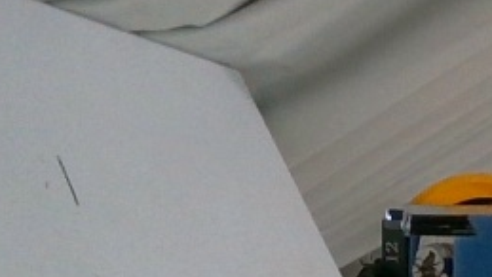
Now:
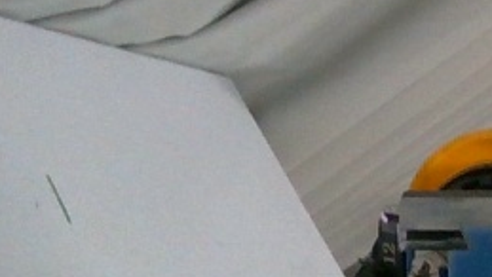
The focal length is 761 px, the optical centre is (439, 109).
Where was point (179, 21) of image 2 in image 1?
[194, 11]
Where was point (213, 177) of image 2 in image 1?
[219, 169]
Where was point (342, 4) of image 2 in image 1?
[357, 5]
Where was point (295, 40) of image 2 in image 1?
[307, 38]
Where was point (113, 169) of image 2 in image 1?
[122, 155]
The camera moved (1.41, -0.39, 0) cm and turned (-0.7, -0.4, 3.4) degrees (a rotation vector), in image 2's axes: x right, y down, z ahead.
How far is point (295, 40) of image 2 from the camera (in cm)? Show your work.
In image 1: (307, 38)
Lens distortion: small
Corrected for the turn = (307, 38) rotated by (0.7, 0.4, -3.4) degrees = (308, 37)
Parallax in x = 308 − 295 = 13 px
Pixels from centre = 308 − 439 = -131 px
Depth = (focal length × move right − pixels from centre × move ahead) ÷ parallax = (761 × 1.41 − (-131) × 0) ÷ 13 = (1073.01 − 0) ÷ 13 = 1073.01 ÷ 13 = 82.5 cm
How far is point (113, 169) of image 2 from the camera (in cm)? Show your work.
In image 1: (122, 155)
Lens distortion: small
Corrected for the turn = (122, 155) rotated by (0.7, 0.4, -3.4) degrees = (131, 164)
Parallax in x = 131 − 113 = 18 px
Pixels from centre = 131 − 439 = -308 px
Depth = (focal length × move right − pixels from centre × move ahead) ÷ parallax = (761 × 1.41 − (-308) × 0) ÷ 18 = (1073.01 − 0) ÷ 18 = 1073.01 ÷ 18 = 59.6 cm
